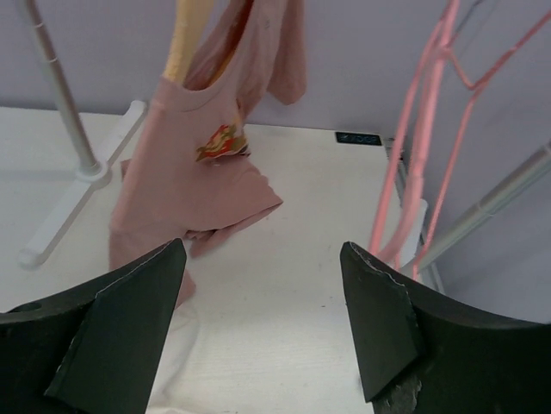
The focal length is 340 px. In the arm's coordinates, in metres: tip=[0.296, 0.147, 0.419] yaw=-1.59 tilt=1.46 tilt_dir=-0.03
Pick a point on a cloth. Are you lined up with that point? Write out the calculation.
Cloth: pixel (192, 185)
Going straight down, the gripper lands at: (238, 373)
Gap right in the image ≈ -0.086 m
Gap up in the image ≈ 0.233 m
Image right, in the arm's axes = (cos(yaw), sin(yaw)) = (cos(-1.59), sin(-1.59)) = (-0.019, -1.000)
Image up, in the arm's axes = (-sin(yaw), cos(yaw)) = (1.000, -0.019)
Move = gap right · image right + gap up · image up = -0.086 · (-0.019, -1.000) + 0.233 · (1.000, -0.019) = (0.235, 0.082) m
Target = tip + move = (0.296, 0.147) + (0.235, 0.082) = (0.531, 0.229) m
Distance to move = √(0.235² + 0.082²) = 0.249 m
Lined up (within 0.02 m)? 0.249 ≥ 0.02, so no
